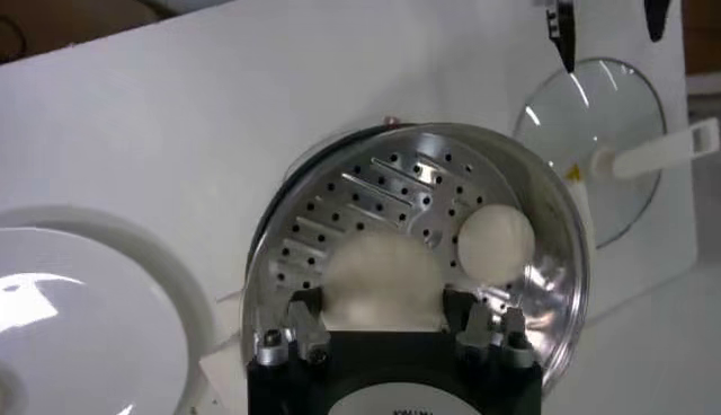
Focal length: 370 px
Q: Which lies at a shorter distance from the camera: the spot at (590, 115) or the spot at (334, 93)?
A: the spot at (334, 93)
